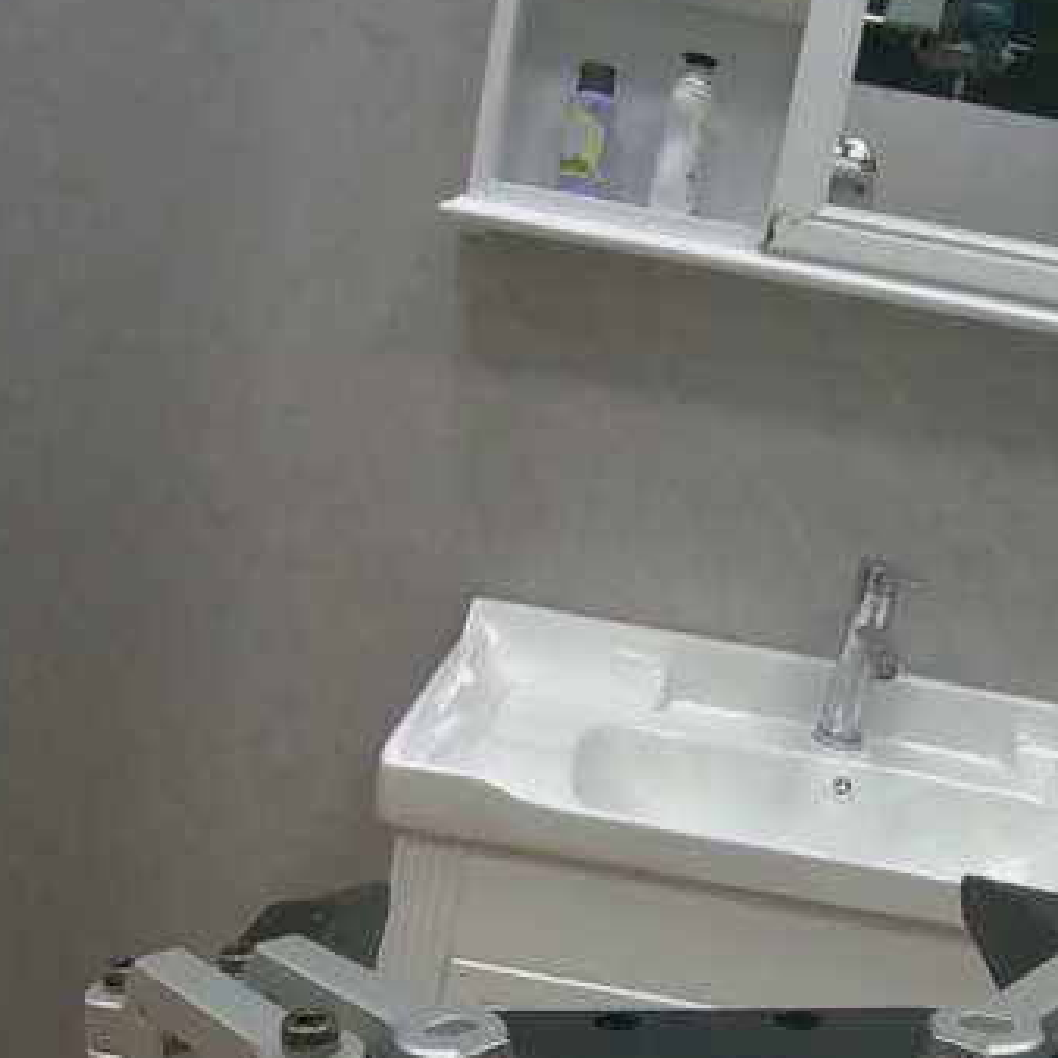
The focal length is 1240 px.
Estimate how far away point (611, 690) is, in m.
1.258
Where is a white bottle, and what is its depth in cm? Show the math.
Position in the image: (677, 179)
Endpoints: (670, 211), (702, 55)
Size in pixels = √((702 − 670)² + (211 − 55)²) = 159 px
Actual size ≈ 14.2 cm
Depth = focal length × actual size / size in pixels = 1240 × 14.2 / 159 = 110.7 cm
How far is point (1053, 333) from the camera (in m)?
1.133
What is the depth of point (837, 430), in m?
1.260
